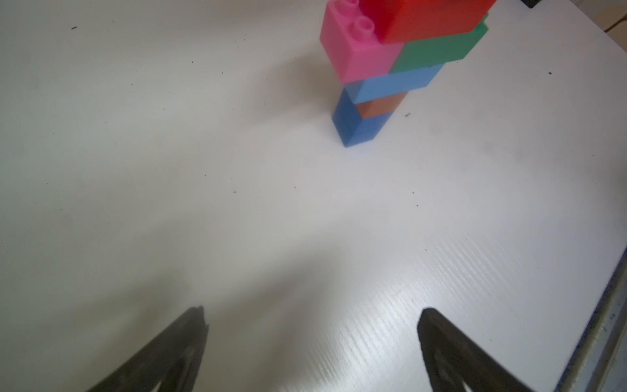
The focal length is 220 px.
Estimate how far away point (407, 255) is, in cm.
17.1
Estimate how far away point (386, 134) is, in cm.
20.3
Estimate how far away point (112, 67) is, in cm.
17.5
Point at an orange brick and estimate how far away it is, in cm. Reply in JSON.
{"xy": [384, 105], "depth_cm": 15.8}
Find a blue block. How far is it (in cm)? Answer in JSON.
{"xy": [371, 89], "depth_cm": 13.0}
